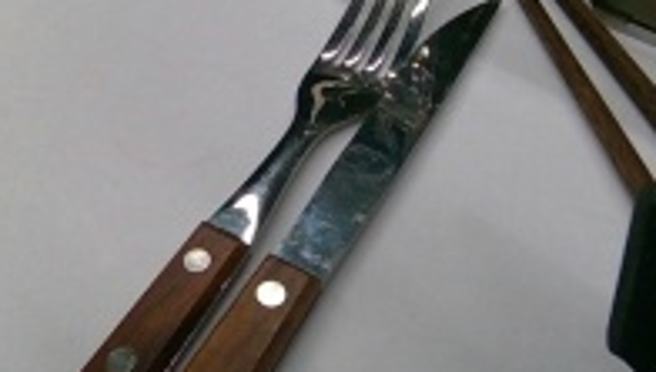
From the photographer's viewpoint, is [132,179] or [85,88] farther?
[85,88]

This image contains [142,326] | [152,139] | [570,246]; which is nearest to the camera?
[142,326]

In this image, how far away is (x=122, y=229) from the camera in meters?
0.170

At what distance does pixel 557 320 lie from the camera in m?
0.155

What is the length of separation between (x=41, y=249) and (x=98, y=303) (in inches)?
0.88

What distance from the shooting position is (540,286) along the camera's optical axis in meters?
0.160

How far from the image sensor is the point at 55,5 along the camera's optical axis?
0.229 metres

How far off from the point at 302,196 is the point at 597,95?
0.076 meters

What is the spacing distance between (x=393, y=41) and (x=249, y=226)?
70 millimetres

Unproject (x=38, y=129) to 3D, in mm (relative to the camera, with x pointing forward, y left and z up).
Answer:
(193, 81, 16)

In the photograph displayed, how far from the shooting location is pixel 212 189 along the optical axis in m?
0.177

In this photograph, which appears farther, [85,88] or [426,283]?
[85,88]

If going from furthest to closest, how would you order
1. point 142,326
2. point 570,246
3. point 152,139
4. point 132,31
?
point 132,31
point 152,139
point 570,246
point 142,326

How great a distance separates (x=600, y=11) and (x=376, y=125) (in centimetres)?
7.5

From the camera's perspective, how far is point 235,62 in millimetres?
207

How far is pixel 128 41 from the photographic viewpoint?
0.215 meters

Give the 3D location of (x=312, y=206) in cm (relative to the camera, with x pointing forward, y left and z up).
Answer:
(16.7, 0.4, -0.4)

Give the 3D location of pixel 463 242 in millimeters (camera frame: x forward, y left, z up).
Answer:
(167, -28, -12)

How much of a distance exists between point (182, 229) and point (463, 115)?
0.076m

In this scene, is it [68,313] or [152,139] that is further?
[152,139]

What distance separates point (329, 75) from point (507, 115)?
0.149 ft

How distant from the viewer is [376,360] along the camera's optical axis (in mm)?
150

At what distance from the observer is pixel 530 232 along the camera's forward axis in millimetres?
169
